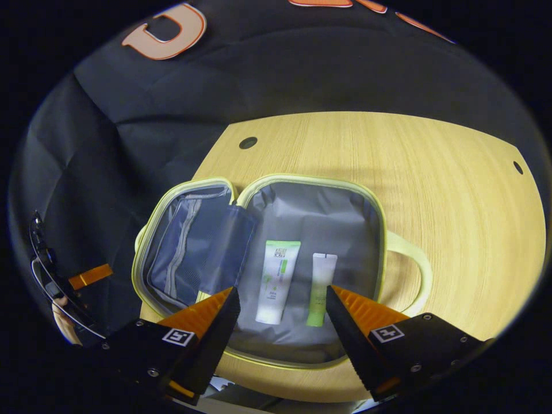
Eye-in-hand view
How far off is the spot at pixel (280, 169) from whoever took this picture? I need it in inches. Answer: Its depth is about 16.2 inches.
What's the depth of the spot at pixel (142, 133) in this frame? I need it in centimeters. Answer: That's 45.8 centimeters.
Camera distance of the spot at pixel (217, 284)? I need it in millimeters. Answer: I'd estimate 227 millimeters.
